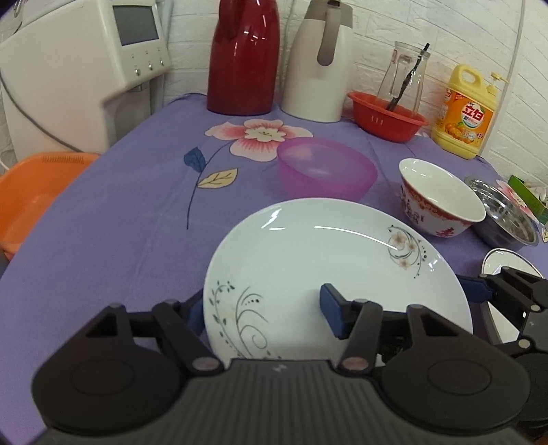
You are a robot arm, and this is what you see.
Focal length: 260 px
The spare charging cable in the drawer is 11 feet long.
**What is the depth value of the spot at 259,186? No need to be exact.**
The spot at 259,186 sits about 260 millimeters away.

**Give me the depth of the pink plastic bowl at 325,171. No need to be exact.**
Approximately 282 millimeters.

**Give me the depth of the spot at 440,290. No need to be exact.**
157 millimeters.

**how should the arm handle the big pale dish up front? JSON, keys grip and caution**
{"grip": "pinch the rim gently and keep it steady", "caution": "it may be breakable, so avoid squeezing hard or knocking nearby bowls"}

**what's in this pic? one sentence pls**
A black gripper is at a large white dish with a faint swirl pattern, with bowls, jugs and a bottle behind it.

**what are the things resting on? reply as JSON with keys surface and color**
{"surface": "tabletop or cloth with a floral print", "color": "purple-blue"}

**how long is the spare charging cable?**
11 feet

